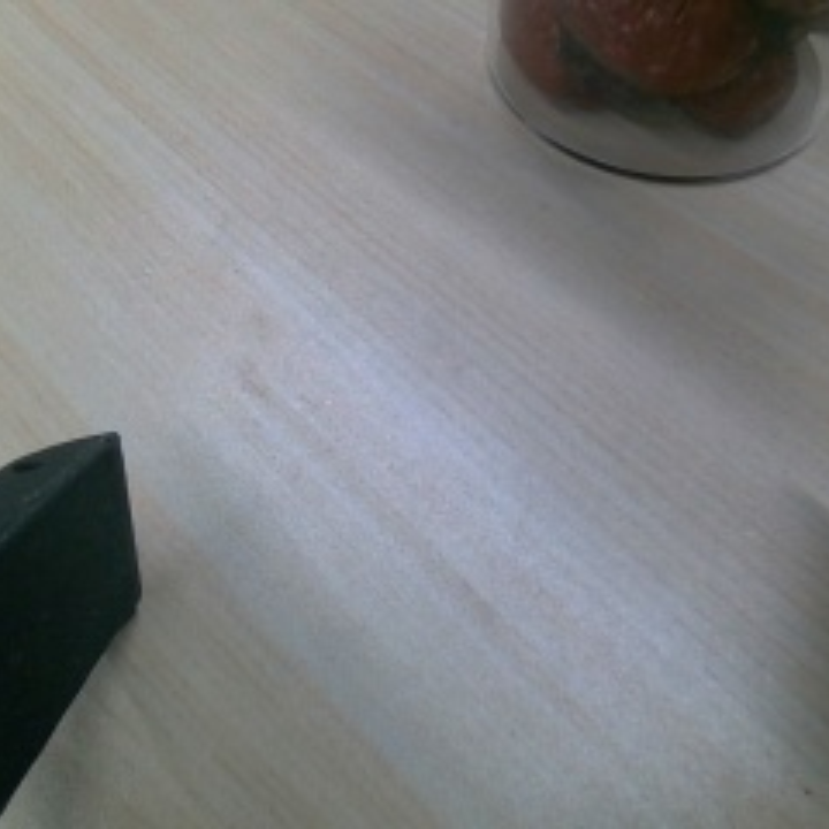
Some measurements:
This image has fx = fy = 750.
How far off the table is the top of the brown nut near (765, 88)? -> 0.022 m
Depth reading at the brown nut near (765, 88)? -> 0.115 m
